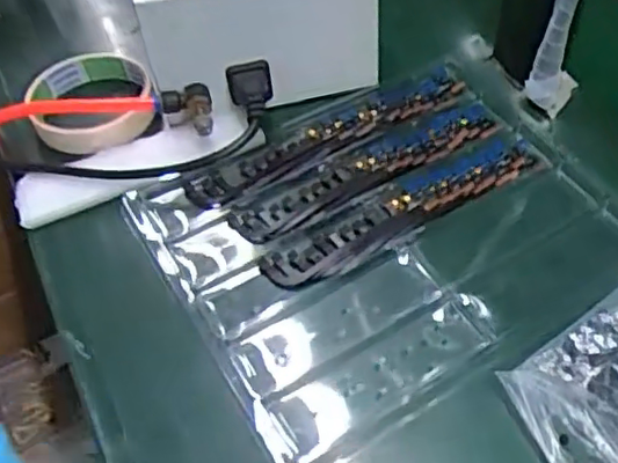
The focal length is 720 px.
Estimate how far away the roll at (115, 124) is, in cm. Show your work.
Edges: (23, 95), (151, 95)
Real span ≈ 9.0 cm
Apparent span = 151 - 23 = 128 px
Depth = focal length * real span / apparent span = 720 * 9.0 / 128 = 50.6 cm
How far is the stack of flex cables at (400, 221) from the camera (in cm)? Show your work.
Edges: (271, 283), (525, 147)
Real span ≈ 18.3 cm
Apparent span = sqrt((525 - 271)^2 + (283 - 147)^2) = 288 px
Depth = focal length * real span / apparent span = 720 * 18.3 / 288 = 45.8 cm
